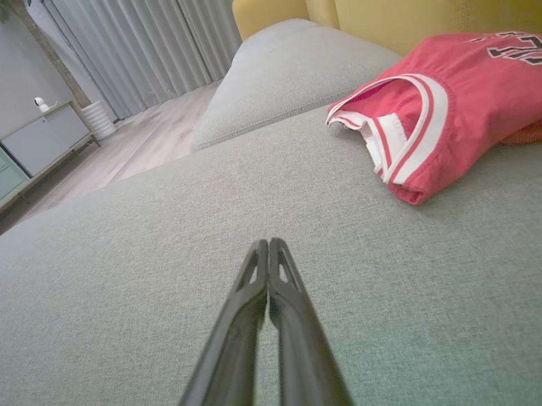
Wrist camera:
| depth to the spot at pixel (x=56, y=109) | 250 centimetres |
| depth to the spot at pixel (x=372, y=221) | 21 centimetres |
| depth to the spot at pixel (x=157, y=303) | 21 centimetres |
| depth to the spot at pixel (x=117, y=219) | 34 centimetres |
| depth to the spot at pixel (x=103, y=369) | 18 centimetres |
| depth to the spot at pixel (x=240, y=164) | 34 centimetres |
